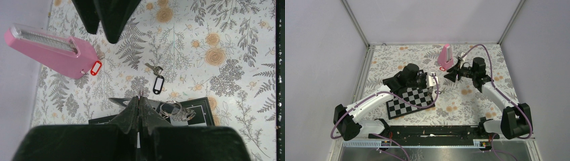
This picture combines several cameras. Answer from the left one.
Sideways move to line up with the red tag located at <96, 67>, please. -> left by 14.1 centimetres
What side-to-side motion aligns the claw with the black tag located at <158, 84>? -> right by 4.0 centimetres
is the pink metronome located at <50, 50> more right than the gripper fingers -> no
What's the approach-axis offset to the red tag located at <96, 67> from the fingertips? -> approximately 23.4 centimetres
